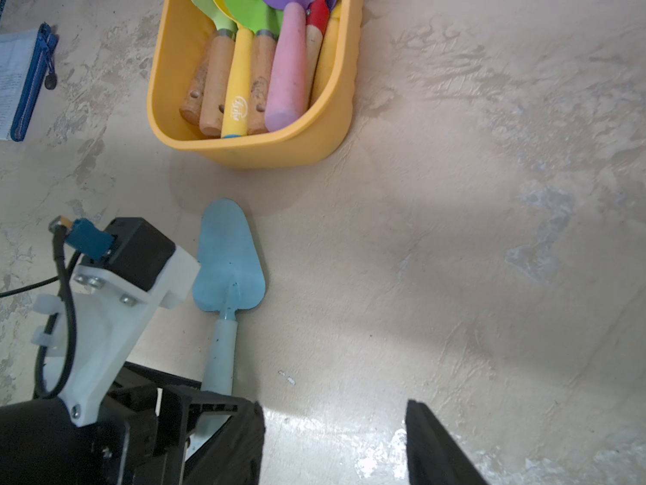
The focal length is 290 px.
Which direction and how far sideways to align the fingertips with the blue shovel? 9.1 cm left
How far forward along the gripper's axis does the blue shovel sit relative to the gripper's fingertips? approx. 15.4 cm
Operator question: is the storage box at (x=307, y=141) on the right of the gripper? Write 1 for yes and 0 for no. 0
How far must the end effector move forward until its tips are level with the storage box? approx. 15.7 cm
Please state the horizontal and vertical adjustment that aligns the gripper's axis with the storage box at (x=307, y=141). 1.9 cm left; 6.3 cm up
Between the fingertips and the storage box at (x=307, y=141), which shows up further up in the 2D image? the storage box at (x=307, y=141)
